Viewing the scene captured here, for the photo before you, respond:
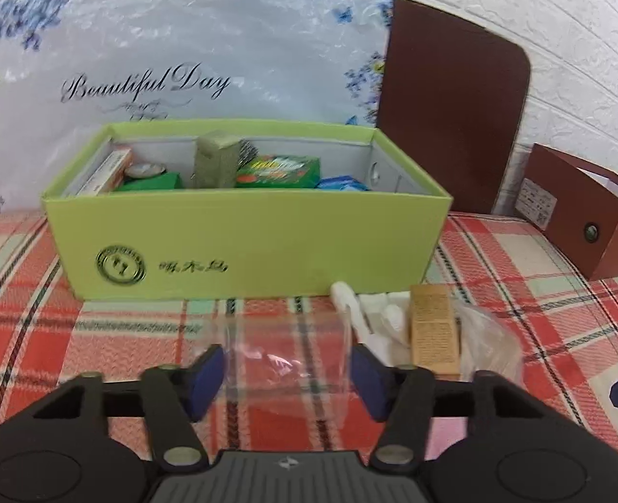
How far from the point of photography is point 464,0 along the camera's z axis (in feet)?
1.04

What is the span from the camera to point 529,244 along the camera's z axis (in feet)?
1.28

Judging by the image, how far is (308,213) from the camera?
223 millimetres

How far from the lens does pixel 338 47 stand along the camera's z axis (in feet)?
1.02

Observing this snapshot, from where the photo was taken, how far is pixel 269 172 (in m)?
0.28

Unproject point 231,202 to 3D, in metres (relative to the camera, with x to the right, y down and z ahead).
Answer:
(-0.046, -0.029, 0.208)

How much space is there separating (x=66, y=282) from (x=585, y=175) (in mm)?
561

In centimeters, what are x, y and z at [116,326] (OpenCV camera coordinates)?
(-13.1, 5.0, 21.7)

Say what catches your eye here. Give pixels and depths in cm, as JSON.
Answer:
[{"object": "plaid cloth", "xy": [1, 303], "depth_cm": 20.4}, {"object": "green box", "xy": [243, 235], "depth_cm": 22.4}]

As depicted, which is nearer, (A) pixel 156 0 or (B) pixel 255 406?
(B) pixel 255 406

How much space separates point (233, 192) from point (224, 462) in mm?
167

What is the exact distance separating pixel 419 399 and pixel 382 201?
0.538ft

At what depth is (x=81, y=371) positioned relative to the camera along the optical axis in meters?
0.18

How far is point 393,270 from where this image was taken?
0.882 feet

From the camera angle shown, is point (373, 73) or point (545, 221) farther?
point (545, 221)

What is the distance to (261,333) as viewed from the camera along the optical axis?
0.772 ft

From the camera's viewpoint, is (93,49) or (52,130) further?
(52,130)

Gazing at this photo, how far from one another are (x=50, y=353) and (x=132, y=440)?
3.49 inches
